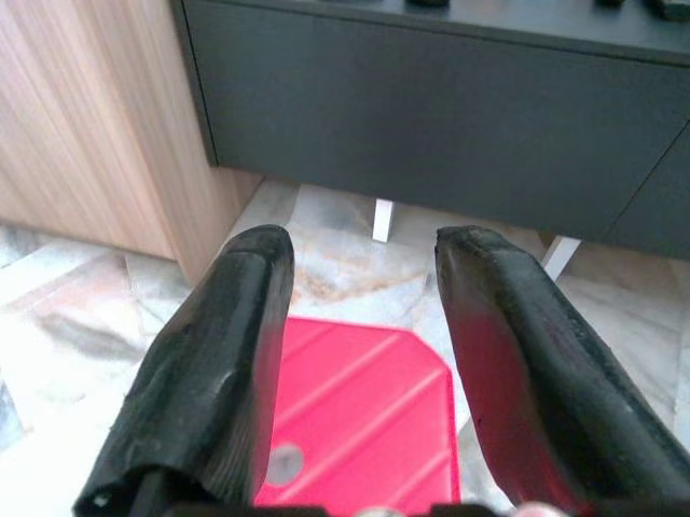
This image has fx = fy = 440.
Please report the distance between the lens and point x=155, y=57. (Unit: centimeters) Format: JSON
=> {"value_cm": 66.5}
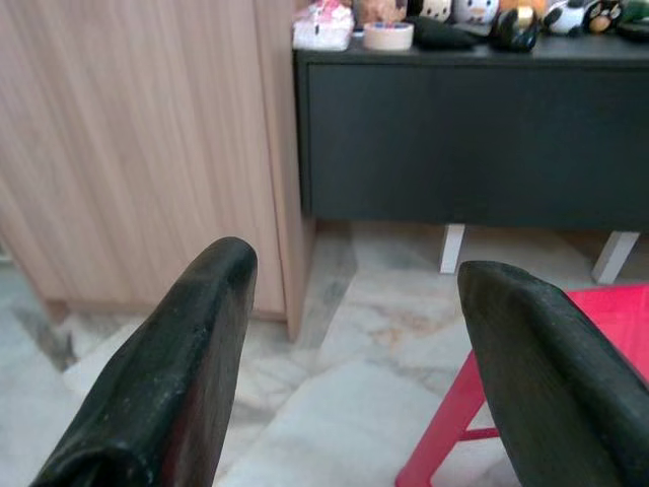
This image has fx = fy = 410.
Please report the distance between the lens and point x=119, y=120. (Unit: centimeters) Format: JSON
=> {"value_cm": 63.2}
